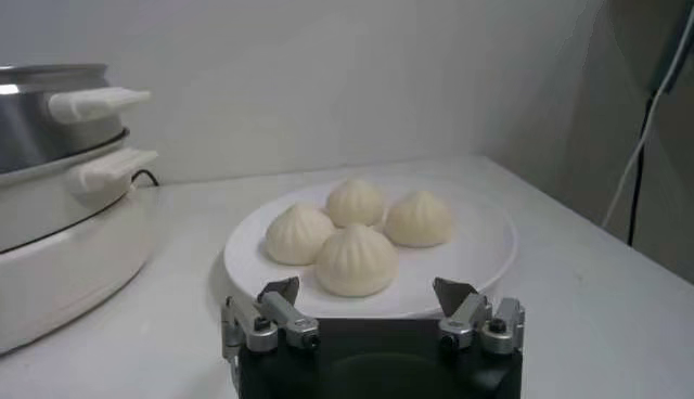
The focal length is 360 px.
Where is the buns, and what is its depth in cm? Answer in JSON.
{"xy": [357, 258], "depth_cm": 31.3}
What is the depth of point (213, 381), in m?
0.262
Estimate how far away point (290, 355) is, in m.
0.141
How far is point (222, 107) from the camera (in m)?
0.652
